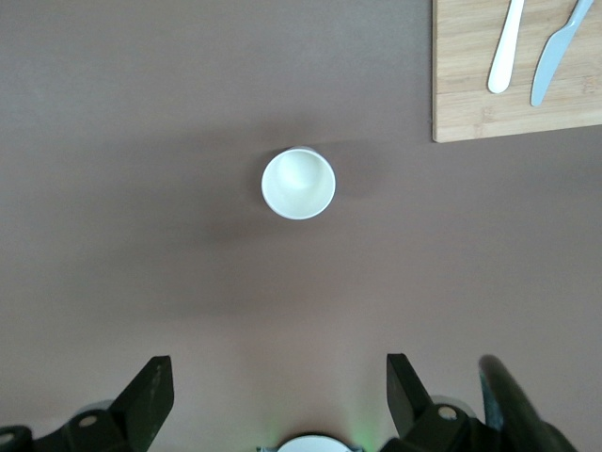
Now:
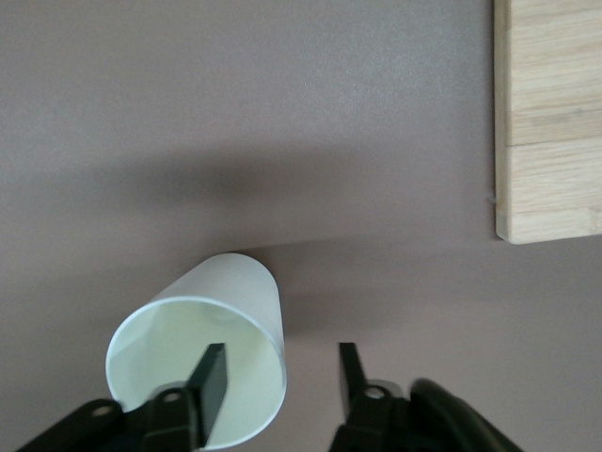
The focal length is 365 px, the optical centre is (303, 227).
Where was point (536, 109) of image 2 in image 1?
[448, 76]
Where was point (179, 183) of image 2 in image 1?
[278, 109]
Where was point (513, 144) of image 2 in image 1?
[438, 93]
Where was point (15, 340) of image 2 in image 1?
[187, 192]
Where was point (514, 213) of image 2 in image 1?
[438, 126]
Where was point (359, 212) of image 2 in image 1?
[365, 126]
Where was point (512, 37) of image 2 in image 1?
[437, 42]
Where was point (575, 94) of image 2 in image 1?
[466, 70]
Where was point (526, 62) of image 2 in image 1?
[444, 54]
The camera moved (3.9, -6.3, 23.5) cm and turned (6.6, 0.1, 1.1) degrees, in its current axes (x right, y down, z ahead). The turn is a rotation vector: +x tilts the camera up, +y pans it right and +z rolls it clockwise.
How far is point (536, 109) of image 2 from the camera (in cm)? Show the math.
Same point in image 1: (448, 76)
Lens distortion: small
Without the rotation = (448, 76) rotated by (-6.6, -0.1, -1.1) degrees = (439, 121)
Parallax in x = 439 - 536 = -97 px
Pixels from centre = 439 - 303 = 136 px
Depth = (focal length * move right - pixels from centre * move ahead) / parallax = (365 * 3.9 - 136 * 23.5) / (-97) = (1423.5 - 3196) / (-97) = -1772.5 / (-97) = 18.3 cm
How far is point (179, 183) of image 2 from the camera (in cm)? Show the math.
Same point in image 1: (278, 109)
Lens distortion: small
Without the rotation = (278, 109) rotated by (-6.6, -0.1, -1.1) degrees = (276, 154)
Parallax in x = 276 - 179 = 97 px
Pixels from centre = 276 - 303 = -27 px
Depth = (focal length * move right - pixels from centre * move ahead) / parallax = (365 * 3.9 - (-27) * 23.5) / 97 = (1423.5 - (-634.5)) / 97 = 2058 / 97 = 21.2 cm
